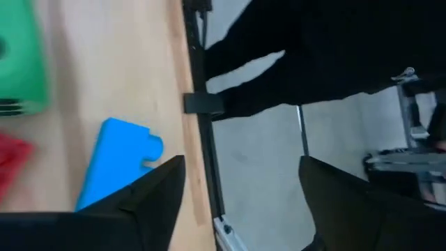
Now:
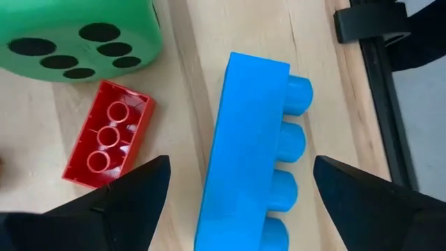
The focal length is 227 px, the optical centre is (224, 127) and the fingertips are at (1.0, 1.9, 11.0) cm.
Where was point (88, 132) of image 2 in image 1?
out of view
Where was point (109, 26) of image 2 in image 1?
[12, 100]
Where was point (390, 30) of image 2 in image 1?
[214, 110]
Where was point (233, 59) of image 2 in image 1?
[110, 123]
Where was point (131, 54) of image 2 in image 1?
[18, 110]
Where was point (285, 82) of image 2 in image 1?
[145, 140]
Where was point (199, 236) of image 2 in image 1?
out of view
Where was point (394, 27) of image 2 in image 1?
[216, 108]
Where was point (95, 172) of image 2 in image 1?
out of view
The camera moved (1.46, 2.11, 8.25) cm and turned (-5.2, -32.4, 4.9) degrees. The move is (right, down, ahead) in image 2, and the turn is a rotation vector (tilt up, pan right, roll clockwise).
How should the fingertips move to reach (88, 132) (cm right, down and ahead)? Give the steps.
Match in image 1: out of view, so can't triangulate
Depth ~ 13.8 cm
Right of the camera = (x - centre x) * depth / focal length = (88 - 224) * 13.8 / 227 = -8.3 cm
Down from the camera = (y - centre y) * depth / focal length = (132 - 127) * 13.8 / 227 = 0.3 cm
From the fingertips = (right, down, depth) - fingertips = (-8.3, 0.3, 13.8) - (1.0, 1.9, 11.0) = (-9.3, -1.6, 2.8) cm
Between the fingers? no
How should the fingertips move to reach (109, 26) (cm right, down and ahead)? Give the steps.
Match in image 1: (12, 100)
Lens distortion: small
With the camera's turn undone = (12, 100) rotated by (5.2, 32.4, -4.9) degrees = (179, 97)
Disparity in y = 97 - 26 = 71 px
Pixels from centre = 97 - 127 = -30 px
Depth = (focal length * move down - pixels from centre * move ahead) / disparity = (227 * 2.11 - (-30) * 8.25) / 71 = (478.97 - (-247.5)) / 71 = 726.47 / 71 = 10.2 cm
Right of the camera = (x - centre x) * depth / focal length = (109 - 224) * 10.2 / 227 = -5.2 cm
Down from the camera = (y - centre y) * depth / focal length = (26 - 127) * 10.2 / 227 = -4.5 cm
From the fingertips = (right, down, depth) - fingertips = (-5.2, -4.5, 10.2) - (1.0, 1.9, 11.0) = (-6.2, -6.4, -0.8) cm
Between the fingers? no
